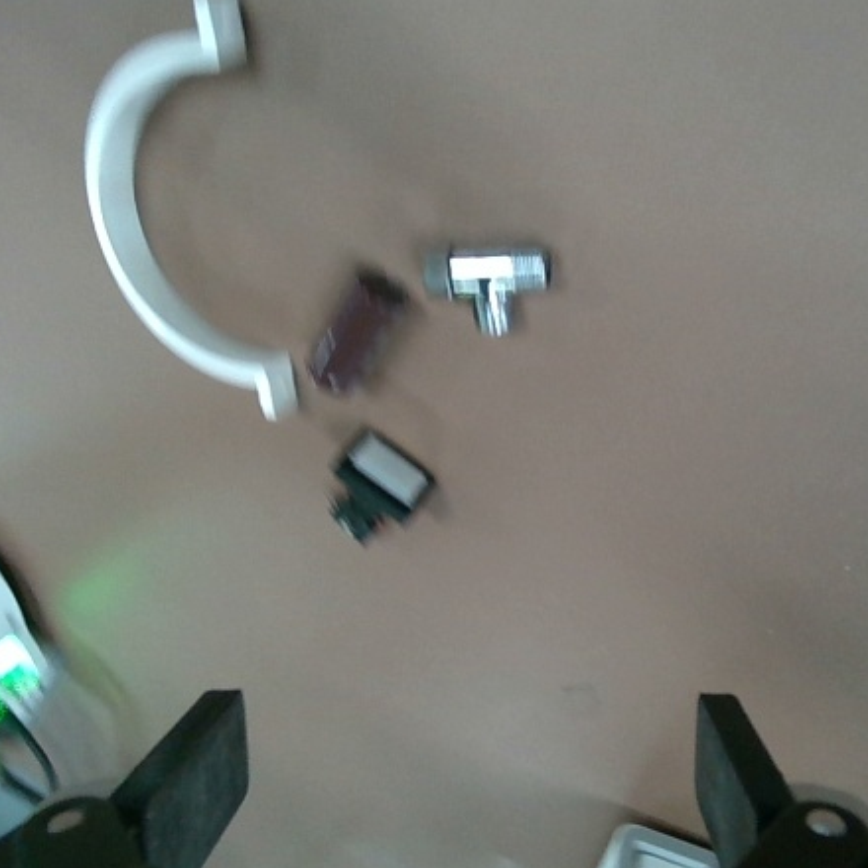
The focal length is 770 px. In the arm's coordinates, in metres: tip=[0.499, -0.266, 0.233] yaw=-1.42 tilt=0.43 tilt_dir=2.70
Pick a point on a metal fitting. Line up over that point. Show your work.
Metal fitting: pixel (494, 283)
Spot straight below the gripper: (616, 368)
Gap right in the image ≈ -0.054 m
Gap up in the image ≈ 0.044 m
Image right, in the arm's axes = (cos(yaw), sin(yaw)) = (cos(-1.42), sin(-1.42)) = (0.150, -0.989)
Image up, in the arm's axes = (-sin(yaw), cos(yaw)) = (0.989, 0.150)
Move = gap right · image right + gap up · image up = -0.054 · (0.150, -0.989) + 0.044 · (0.989, 0.150) = (0.035, 0.060) m
New position = tip + move = (0.499, -0.266) + (0.035, 0.060) = (0.534, -0.206) m
Distance to move = √(0.035² + 0.060²) = 0.069 m
Lined up to begin with (within 0.02 m)? 0.069 ≥ 0.02, so no
